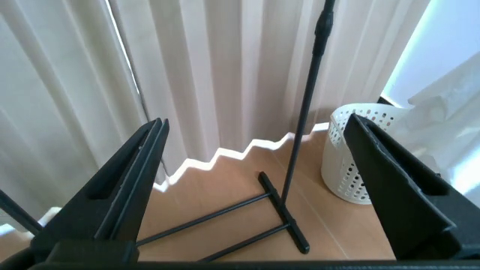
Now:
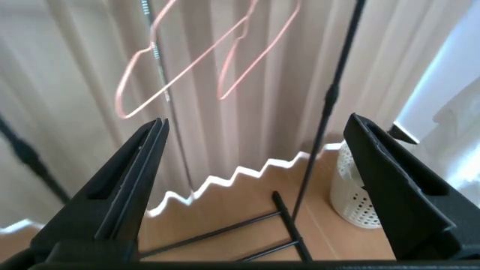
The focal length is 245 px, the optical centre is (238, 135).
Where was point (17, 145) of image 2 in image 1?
out of view
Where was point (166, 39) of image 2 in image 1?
out of view
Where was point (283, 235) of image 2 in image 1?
[274, 219]
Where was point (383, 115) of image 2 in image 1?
[370, 89]
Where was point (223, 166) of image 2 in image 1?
[202, 149]
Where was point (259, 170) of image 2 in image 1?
[242, 151]
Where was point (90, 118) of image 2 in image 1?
[27, 81]
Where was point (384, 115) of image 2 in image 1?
[370, 89]
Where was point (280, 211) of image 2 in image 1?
[269, 193]
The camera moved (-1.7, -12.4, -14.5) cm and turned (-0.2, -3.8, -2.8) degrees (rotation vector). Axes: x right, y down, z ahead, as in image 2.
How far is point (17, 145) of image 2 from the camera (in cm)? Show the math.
Same point in image 1: out of view, so can't triangulate
Estimated depth ≈ 47.4 cm
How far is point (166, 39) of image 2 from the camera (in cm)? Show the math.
Same point in image 1: out of view, so can't triangulate
Estimated depth ≈ 77.4 cm
